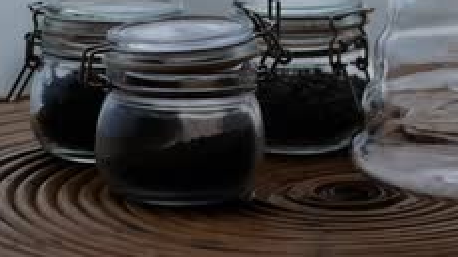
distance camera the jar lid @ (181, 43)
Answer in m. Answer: approximately 1.16 metres
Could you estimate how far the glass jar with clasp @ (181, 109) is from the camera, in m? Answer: approximately 1.16 metres
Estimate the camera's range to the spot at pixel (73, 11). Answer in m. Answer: approximately 1.24 metres
